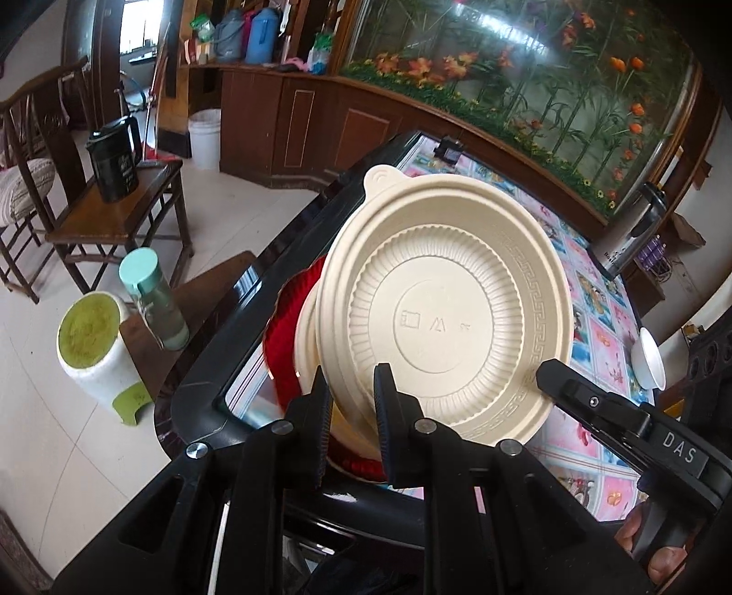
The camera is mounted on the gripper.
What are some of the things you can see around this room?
There's a pale bowl held by a gripper, a table, wooden chairs, a black jug, a bottle and a white bucket.
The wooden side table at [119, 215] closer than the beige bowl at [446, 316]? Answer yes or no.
no
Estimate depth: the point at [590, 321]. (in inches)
~15.1 inches
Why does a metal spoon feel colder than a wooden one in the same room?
Metal conducts heat away from your hand faster than wood does.
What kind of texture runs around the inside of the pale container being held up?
A ring of raised ridges
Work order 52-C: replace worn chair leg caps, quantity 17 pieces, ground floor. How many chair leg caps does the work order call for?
17 pieces
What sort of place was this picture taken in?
A room in a home, with a tiled floor
